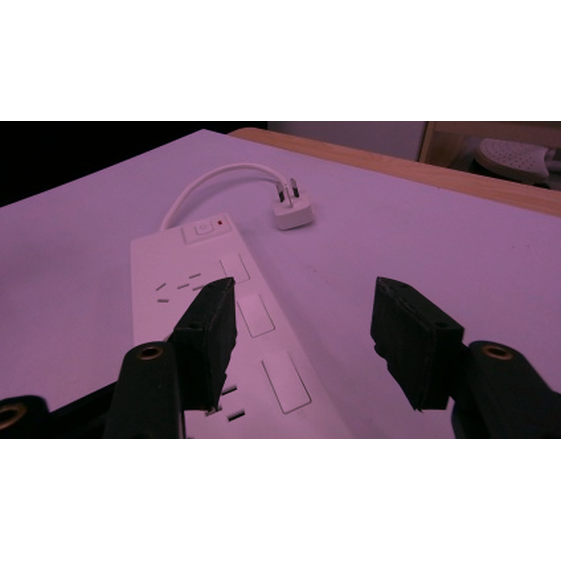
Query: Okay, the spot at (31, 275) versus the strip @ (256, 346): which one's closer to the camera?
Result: the strip @ (256, 346)
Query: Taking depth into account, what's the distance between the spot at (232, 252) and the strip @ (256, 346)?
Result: 8.2 centimeters
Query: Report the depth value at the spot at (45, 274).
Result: 25.3 centimeters
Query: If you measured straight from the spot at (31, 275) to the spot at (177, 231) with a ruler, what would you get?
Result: 14.3 centimeters
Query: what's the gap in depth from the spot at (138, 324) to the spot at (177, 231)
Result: 6.6 centimeters
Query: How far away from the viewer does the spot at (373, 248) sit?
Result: 23.4 centimeters
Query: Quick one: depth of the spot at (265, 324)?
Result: 15.9 centimeters
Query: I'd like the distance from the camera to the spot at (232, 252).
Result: 20.7 centimeters
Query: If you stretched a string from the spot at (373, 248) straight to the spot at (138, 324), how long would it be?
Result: 18.0 centimeters
